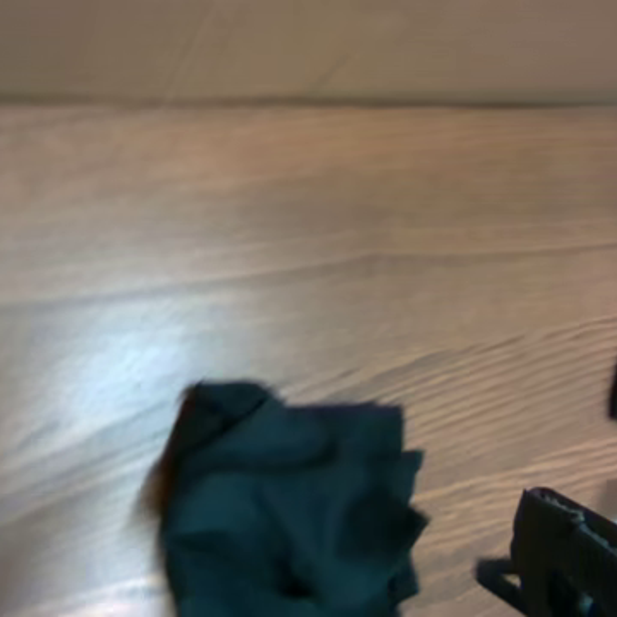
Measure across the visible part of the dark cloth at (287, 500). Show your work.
Real size ~ 19.6 cm
Endpoints: (168, 500), (408, 500)
Size in the image = 408 - 168 = 240 px
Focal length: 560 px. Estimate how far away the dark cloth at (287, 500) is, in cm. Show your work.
Distance = focal length * real size / size in the image = 560 * 19.6 / 240 = 45.7 cm
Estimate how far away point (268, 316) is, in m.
0.479
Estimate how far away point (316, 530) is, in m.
0.428
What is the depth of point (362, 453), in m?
0.471
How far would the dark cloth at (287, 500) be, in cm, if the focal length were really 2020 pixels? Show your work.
Distance = focal length * real size / size in the image = 2020 * 19.6 / 240 = 165.0 cm
